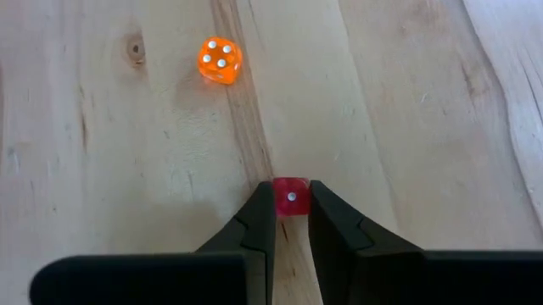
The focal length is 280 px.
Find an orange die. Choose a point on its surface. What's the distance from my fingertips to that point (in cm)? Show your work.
Where the fingertips would meet: at (297, 198), depth ≈ 10.9 cm
Orange die: at (219, 56), depth ≈ 10.5 cm
Forward = object depth - fingertip depth = 10.5 - 10.9 = -0.4 cm
Right of the fingertips ≈ -3.0 cm
Down from the fingertips ≈ -5.5 cm
Straight-line distance = √(forward² + right² + down²) = √((-0.4)² + (-3.0)² + (-5.5)²) = 6.3 cm
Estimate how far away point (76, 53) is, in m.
0.121
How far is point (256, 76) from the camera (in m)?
0.118
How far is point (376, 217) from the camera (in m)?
0.111
